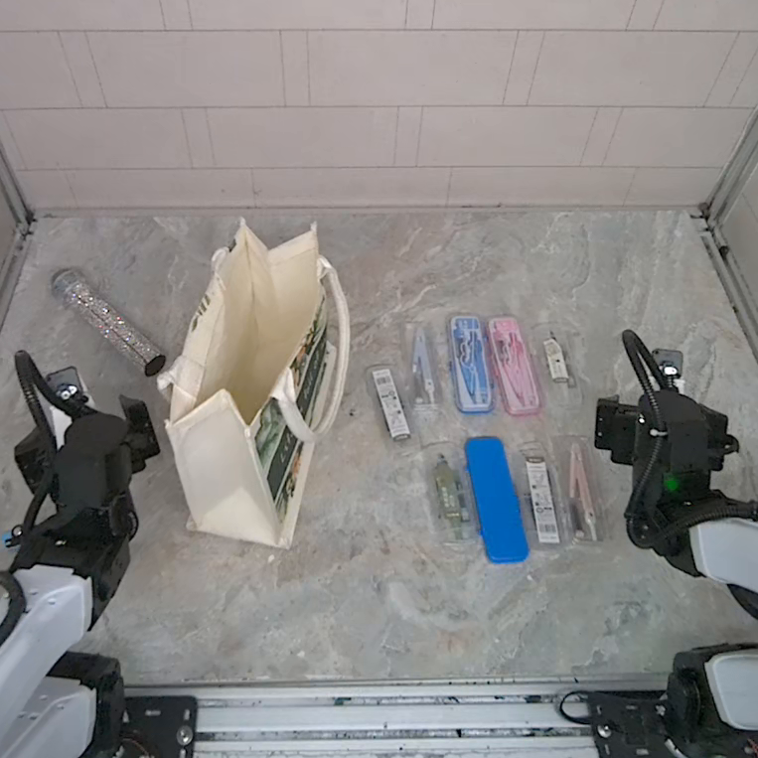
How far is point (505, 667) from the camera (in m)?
0.785
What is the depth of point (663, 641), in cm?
79.8
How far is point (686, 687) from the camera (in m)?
0.654
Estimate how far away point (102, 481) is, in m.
0.646
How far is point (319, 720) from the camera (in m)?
0.753
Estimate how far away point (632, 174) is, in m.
1.199
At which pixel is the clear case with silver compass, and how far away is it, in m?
(427, 358), 1.016 m
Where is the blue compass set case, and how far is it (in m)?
(472, 372), 1.005 m
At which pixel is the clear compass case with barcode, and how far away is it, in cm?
(542, 477), 89.9 cm
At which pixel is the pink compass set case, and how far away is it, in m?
(519, 387), 0.987 m
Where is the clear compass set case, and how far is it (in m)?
(555, 362), 1.006 m
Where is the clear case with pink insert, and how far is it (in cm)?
(583, 512), 87.8 cm
